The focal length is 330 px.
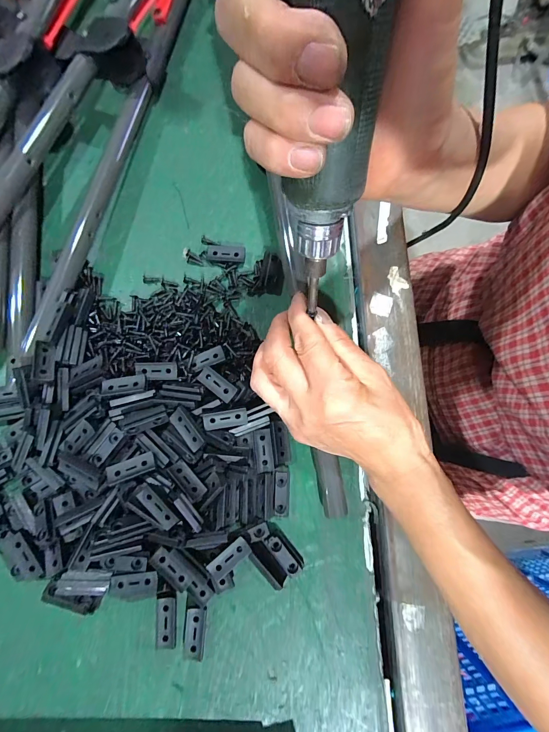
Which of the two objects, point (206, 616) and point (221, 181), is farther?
point (221, 181)

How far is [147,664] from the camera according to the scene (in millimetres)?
250

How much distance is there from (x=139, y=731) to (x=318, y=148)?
38.9cm

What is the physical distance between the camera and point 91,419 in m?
0.255

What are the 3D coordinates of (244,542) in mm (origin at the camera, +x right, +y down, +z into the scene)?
(-23, 134, 249)

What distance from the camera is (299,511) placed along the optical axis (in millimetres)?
268

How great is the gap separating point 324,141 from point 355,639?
12.86 inches

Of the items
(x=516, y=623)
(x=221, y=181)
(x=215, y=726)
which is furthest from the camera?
(x=221, y=181)

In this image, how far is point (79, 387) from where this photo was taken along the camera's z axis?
10.44 inches

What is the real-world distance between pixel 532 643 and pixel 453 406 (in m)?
0.213

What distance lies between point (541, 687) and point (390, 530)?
0.112 m

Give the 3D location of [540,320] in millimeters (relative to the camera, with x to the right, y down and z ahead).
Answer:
(189, -33, 233)

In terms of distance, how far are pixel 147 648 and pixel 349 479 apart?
0.205m

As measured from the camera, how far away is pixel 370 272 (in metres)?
0.297

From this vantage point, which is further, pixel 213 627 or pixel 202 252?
pixel 202 252

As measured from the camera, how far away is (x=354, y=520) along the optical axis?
0.265m

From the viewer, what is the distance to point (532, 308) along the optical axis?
0.789 ft

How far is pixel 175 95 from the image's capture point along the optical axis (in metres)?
0.346

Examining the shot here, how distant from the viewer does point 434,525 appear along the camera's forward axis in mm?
210

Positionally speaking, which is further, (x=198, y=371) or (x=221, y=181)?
(x=221, y=181)

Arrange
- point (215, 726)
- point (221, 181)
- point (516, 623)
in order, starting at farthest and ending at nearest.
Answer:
point (221, 181), point (215, 726), point (516, 623)

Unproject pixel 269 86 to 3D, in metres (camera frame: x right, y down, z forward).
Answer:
(-0.002, -0.102, 0.119)

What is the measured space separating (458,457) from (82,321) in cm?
41.2
